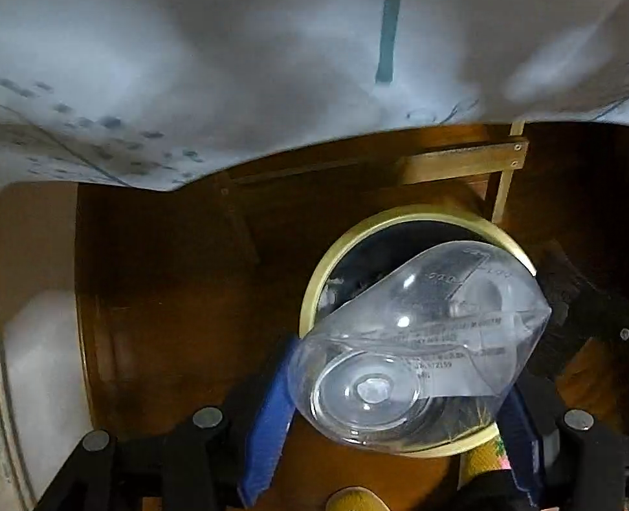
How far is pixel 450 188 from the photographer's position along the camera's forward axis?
23.98 inches

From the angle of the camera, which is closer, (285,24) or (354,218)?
(285,24)

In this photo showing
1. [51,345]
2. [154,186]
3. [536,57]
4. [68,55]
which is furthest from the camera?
[51,345]

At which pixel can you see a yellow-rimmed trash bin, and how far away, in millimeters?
[319,283], 351 millimeters

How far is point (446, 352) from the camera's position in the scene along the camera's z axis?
86 millimetres

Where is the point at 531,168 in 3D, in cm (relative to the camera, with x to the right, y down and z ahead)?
(37.3, -15.2, 60.8)

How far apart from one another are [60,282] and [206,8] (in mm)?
576

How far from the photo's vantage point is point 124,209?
0.64 metres

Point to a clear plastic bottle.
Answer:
(422,348)

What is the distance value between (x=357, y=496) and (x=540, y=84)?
570 mm

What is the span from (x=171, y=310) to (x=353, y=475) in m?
0.37

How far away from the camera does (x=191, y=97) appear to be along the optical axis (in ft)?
0.33

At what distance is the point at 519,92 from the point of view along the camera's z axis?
0.383ft

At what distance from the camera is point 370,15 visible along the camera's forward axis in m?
0.08

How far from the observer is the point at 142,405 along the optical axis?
572 millimetres

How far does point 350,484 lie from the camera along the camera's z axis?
1.754 ft

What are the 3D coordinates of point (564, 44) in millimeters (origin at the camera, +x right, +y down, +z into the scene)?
(70, -62, 87)

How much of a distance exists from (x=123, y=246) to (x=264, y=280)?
256mm

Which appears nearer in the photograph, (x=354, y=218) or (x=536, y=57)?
(x=536, y=57)
